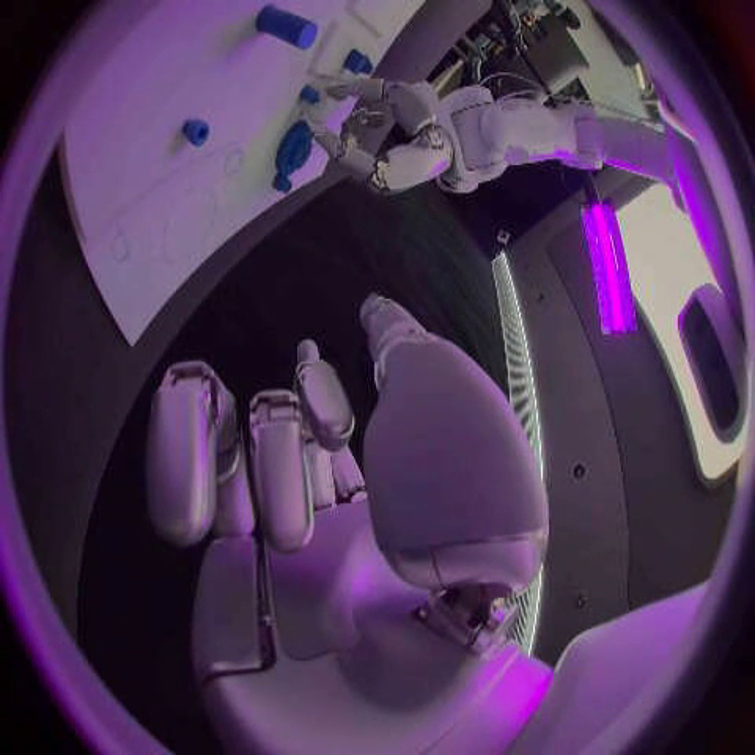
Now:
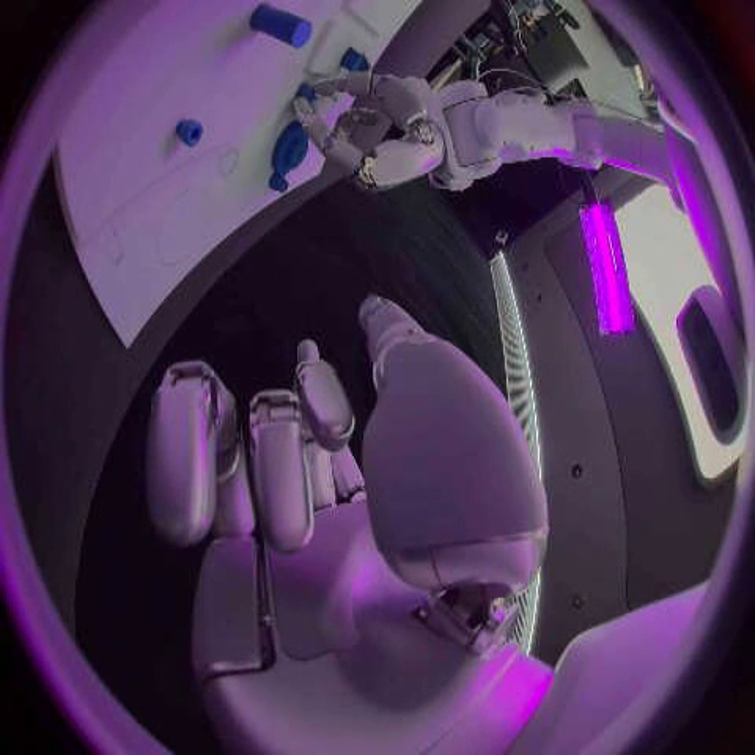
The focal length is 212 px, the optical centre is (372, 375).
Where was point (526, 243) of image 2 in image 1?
[527, 242]
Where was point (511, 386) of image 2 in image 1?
[513, 383]
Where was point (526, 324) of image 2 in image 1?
[527, 323]
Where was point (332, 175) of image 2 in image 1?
[335, 176]
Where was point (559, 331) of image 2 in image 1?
[560, 330]
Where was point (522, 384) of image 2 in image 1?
[524, 382]
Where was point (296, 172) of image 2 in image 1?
[299, 172]
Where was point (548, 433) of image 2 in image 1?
[549, 432]
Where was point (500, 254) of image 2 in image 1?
[502, 253]
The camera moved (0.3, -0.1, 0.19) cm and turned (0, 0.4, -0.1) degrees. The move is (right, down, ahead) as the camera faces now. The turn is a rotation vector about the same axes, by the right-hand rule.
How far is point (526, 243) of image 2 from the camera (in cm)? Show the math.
Match in image 1: (527, 242)
Lens distortion: too large to triangulate
Estimated depth: about 205.8 cm
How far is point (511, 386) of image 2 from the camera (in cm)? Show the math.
Match in image 1: (513, 383)
Lens distortion: too large to triangulate
Estimated depth: about 165.4 cm
